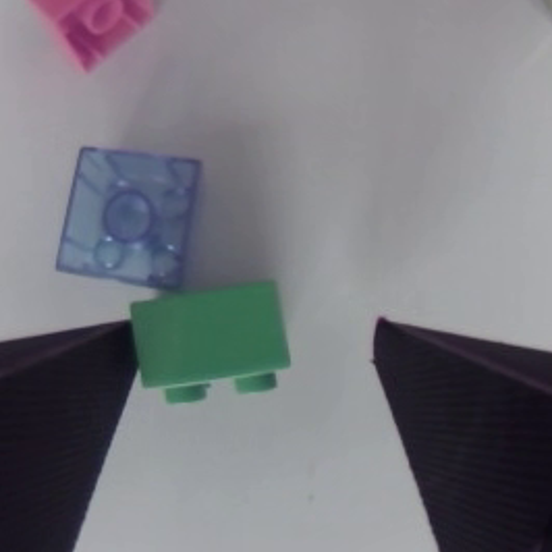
**will need to grip the green brick at pixel (214, 335), how wide is it**
approximately 2 cm

**At what distance from the camera does the translucent blue brick at pixel (129, 216) appear?**
approximately 11 cm

**From the red brick at pixel (90, 1), how far is the green brick at pixel (214, 335)?**
approximately 10 cm

